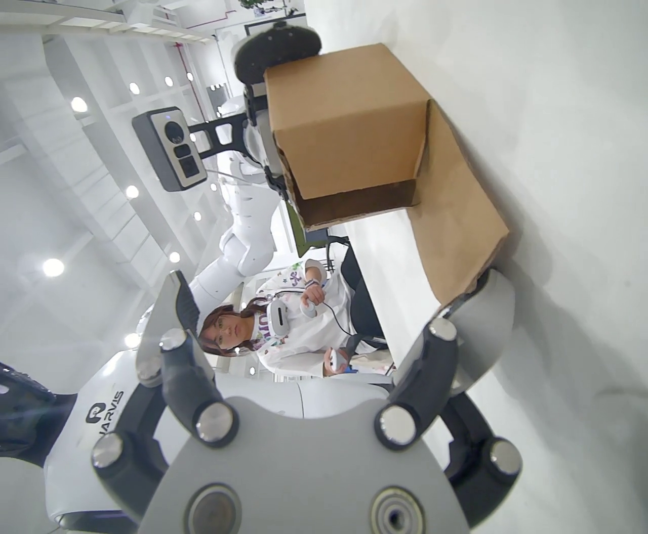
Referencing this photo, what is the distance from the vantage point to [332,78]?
0.441 feet

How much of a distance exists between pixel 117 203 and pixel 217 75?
407.0cm

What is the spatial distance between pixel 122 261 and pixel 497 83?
5695mm

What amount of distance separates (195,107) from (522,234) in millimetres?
7938

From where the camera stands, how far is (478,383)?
125 millimetres

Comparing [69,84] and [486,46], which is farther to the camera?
[69,84]

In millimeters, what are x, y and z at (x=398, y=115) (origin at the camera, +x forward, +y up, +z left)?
(117, 67, -38)

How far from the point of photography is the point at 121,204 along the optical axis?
14.580 ft

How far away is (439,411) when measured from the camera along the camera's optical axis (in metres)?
0.061

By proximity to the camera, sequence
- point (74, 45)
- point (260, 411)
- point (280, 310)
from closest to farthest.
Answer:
1. point (260, 411)
2. point (280, 310)
3. point (74, 45)

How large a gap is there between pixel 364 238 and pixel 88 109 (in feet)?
19.801

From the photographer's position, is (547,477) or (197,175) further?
(197,175)

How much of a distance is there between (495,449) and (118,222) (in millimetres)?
5755

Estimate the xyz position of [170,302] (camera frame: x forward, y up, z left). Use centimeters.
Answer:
(9.4, -2.0, 5.9)

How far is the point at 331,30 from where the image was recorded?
0.950 feet

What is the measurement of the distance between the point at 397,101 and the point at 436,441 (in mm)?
287

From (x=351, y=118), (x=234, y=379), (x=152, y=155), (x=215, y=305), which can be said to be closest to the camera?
(x=351, y=118)

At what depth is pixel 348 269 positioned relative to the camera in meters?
0.987

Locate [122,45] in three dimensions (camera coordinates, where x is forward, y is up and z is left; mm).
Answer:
(4303, 3986, 3862)

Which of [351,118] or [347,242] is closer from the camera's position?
[351,118]

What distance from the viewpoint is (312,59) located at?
0.151 m

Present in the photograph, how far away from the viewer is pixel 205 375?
0.070 metres

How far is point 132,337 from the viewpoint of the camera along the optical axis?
4.194m
